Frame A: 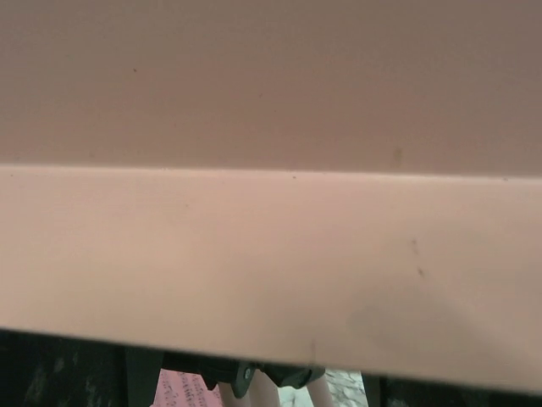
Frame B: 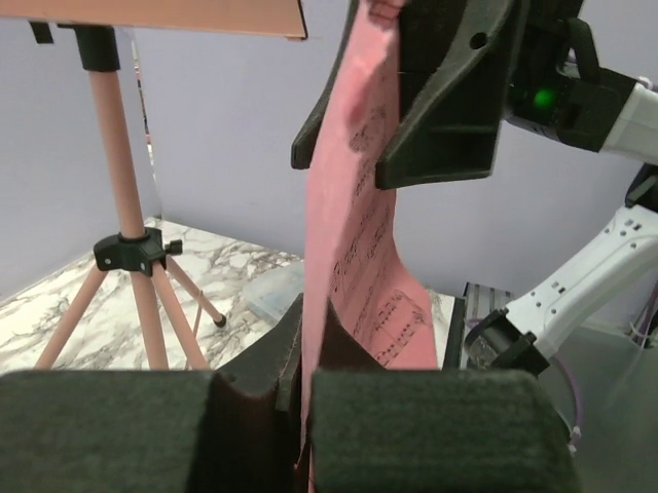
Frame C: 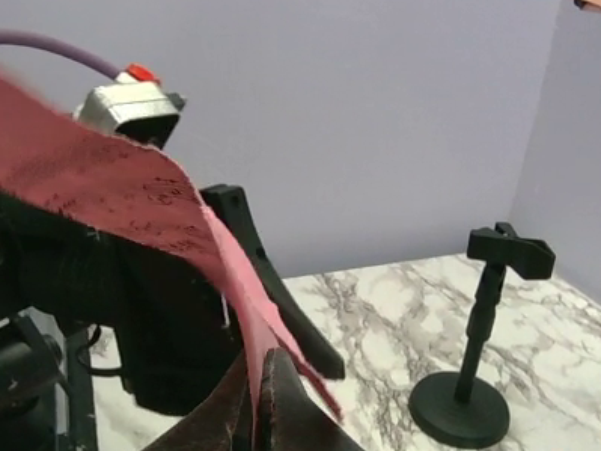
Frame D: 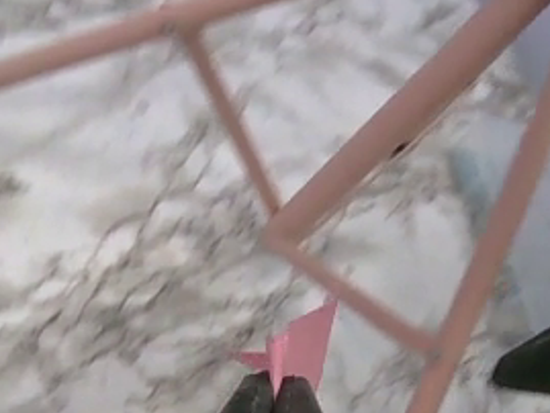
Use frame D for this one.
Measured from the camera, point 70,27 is 51.2 centimetres away.
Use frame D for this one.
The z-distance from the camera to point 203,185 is 49.7 centimetres.
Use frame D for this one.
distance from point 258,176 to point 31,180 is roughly 12.0 centimetres
